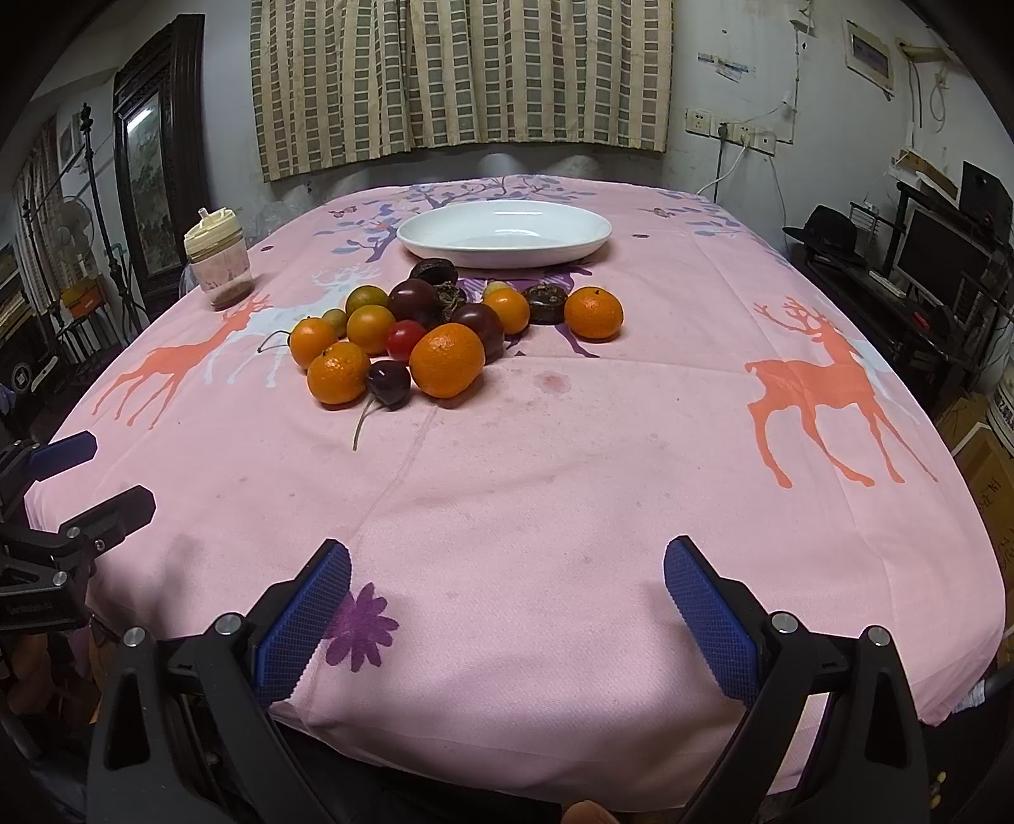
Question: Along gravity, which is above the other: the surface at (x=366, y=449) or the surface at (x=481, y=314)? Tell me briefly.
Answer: It's the surface at (x=481, y=314).

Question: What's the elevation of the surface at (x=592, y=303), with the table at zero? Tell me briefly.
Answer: It's 28 millimetres up.

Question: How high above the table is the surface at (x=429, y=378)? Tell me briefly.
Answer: Its height is 17 millimetres.

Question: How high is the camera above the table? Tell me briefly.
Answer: The camera is at 132 millimetres.

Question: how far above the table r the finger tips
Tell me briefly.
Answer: The drop is 21 millimetres.

